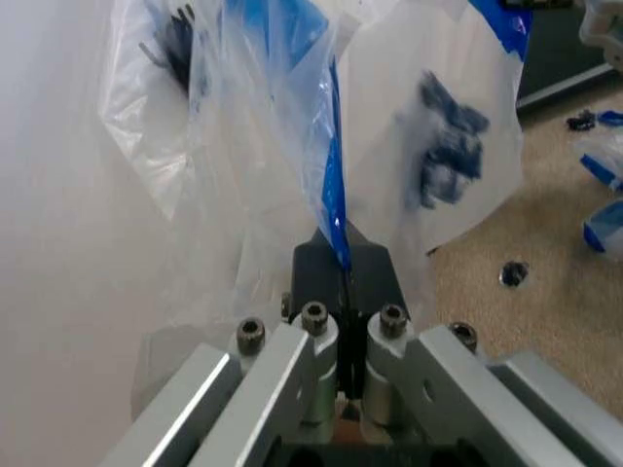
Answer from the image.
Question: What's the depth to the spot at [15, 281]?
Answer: About 334 mm

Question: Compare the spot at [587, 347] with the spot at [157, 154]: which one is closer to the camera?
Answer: The spot at [157, 154]

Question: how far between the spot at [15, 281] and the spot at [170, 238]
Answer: About 156 mm

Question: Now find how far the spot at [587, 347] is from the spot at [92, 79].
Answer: About 740 mm

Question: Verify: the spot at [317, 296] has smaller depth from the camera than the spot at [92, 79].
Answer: Yes

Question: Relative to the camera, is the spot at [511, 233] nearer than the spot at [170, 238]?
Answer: No

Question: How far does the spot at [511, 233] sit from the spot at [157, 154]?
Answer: About 688 mm

